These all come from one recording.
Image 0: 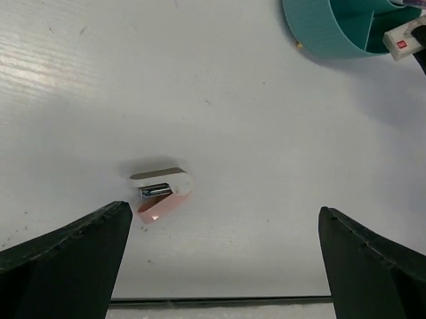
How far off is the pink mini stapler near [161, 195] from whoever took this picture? About 377 mm.
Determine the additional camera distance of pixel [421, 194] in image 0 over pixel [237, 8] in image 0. About 186 mm.
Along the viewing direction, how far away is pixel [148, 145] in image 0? About 383 mm.
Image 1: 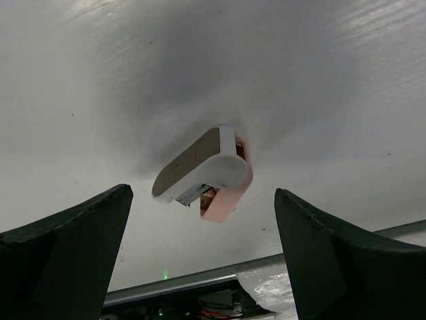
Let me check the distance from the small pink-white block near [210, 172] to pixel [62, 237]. About 80 mm.
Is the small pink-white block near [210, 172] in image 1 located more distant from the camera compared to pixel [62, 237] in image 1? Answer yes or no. Yes.
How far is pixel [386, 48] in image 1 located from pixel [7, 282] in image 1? About 167 mm.
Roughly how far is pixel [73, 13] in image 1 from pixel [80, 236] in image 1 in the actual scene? About 96 mm.
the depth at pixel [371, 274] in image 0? About 87 mm.
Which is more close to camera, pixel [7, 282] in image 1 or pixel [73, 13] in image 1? Pixel [7, 282] in image 1.
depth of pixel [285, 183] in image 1 About 188 mm.
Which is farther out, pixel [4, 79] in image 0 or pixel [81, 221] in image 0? Pixel [4, 79] in image 0.
